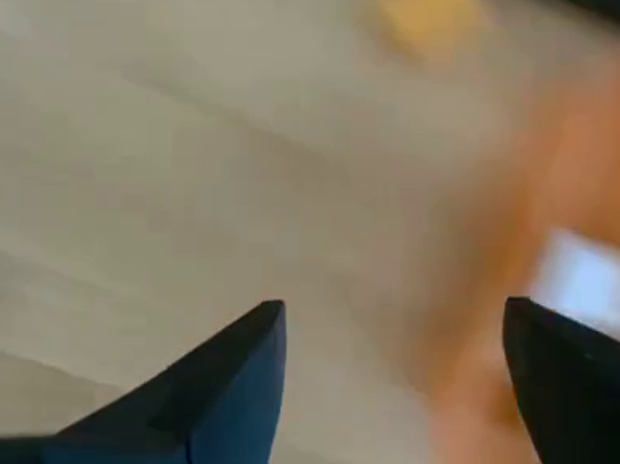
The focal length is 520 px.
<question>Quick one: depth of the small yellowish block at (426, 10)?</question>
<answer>Depth: 215 mm.</answer>
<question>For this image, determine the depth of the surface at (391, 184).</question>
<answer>Around 231 mm.</answer>
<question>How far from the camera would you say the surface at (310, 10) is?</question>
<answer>About 217 mm from the camera.</answer>
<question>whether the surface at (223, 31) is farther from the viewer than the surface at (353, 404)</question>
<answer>No</answer>
